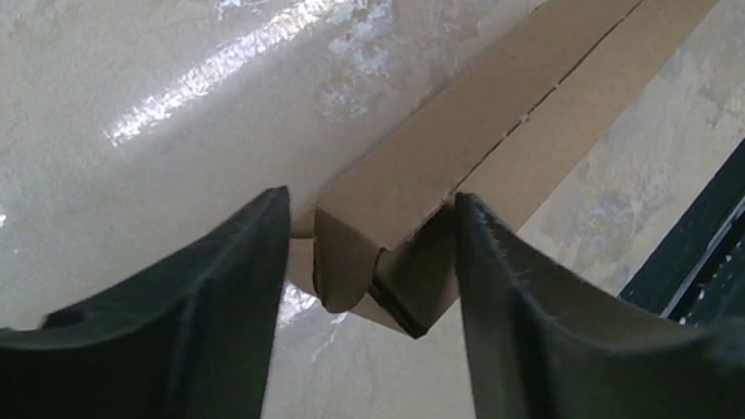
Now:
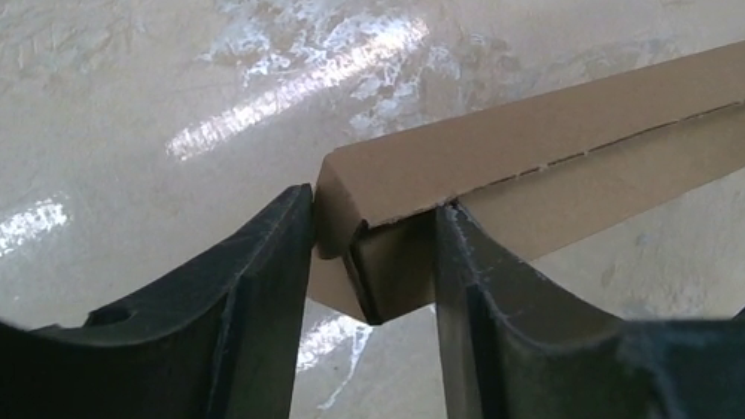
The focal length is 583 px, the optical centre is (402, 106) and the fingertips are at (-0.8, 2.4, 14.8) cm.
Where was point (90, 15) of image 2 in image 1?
out of view
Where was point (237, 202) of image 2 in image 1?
[228, 135]
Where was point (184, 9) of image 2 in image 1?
out of view
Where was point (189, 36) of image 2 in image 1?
out of view
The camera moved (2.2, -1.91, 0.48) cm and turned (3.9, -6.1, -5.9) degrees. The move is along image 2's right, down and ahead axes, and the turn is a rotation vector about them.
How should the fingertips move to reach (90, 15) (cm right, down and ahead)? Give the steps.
Match in image 1: out of view, so can't triangulate
Depth: about 25.6 cm
Right of the camera: about -13.9 cm
Down from the camera: about -4.0 cm
From the fingertips = (right, down, depth) - fingertips = (-13.9, -4.0, 25.6) - (-0.8, 2.4, 14.8) = (-13.1, -6.4, 10.8) cm
If I closed now, would that point be between the fingertips? no
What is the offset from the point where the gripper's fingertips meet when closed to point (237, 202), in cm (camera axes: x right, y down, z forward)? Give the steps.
Match in image 1: (228, 135)
Lens distortion: small
With the camera's turn undone = (228, 135) rotated by (-3.9, 6.1, 5.9) degrees = (289, 159)
Shift in x = 289 - 237 = 52 px
Pixels from centre = 289 - 402 = -113 px
Depth = (focal length * move right - pixels from centre * move ahead) / shift = (583 * 2.2 - (-113) * 0.48) / 52 = (1282.6 - (-54.24)) / 52 = 1336.84 / 52 = 25.7 cm
Right of the camera = (x - centre x) * depth / focal length = (237 - 402) * 25.7 / 583 = -7.3 cm
Down from the camera = (y - centre y) * depth / focal length = (202 - 106) * 25.7 / 583 = 4.2 cm
From the fingertips = (right, down, depth) - fingertips = (-7.3, 4.2, 25.7) - (-0.8, 2.4, 14.8) = (-6.5, 1.8, 10.9) cm
If I closed now, would that point be between the fingertips? no
